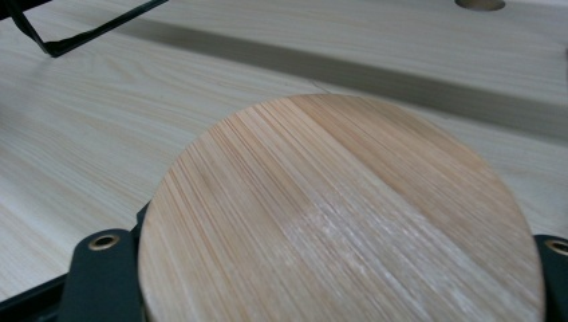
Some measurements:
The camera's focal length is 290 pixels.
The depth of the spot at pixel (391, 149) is 7.8 centimetres.
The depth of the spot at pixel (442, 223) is 6.4 centimetres.
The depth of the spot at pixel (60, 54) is 31.0 centimetres.
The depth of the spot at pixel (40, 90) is 26.7 centimetres.
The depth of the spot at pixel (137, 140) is 21.0 centimetres.
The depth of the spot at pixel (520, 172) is 16.7 centimetres.
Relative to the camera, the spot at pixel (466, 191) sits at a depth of 6.9 centimetres.
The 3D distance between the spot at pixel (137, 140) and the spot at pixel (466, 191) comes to 20.7 centimetres.
